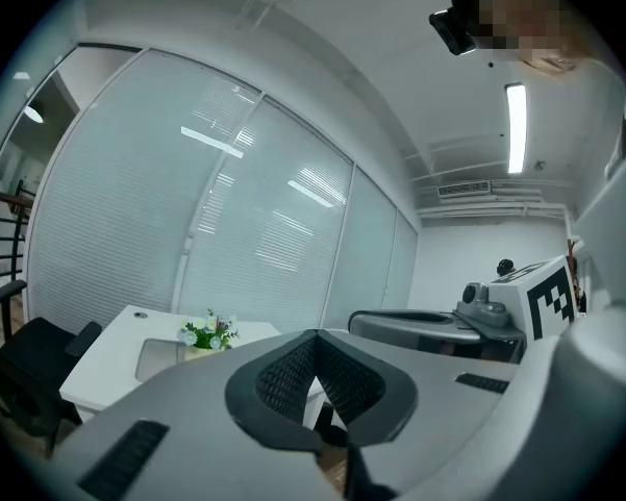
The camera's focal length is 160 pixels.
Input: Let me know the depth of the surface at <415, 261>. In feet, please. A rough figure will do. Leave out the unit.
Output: 9
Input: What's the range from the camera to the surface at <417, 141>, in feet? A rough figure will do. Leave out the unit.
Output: 6
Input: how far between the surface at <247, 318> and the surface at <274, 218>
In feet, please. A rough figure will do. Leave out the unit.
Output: 2
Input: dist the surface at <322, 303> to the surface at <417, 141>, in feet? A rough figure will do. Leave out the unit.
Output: 9
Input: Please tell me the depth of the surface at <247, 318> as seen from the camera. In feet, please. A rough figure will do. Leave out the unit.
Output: 3
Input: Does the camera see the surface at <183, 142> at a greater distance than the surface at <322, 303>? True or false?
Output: false
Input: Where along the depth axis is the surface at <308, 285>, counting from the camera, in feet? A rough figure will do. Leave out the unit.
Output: 4
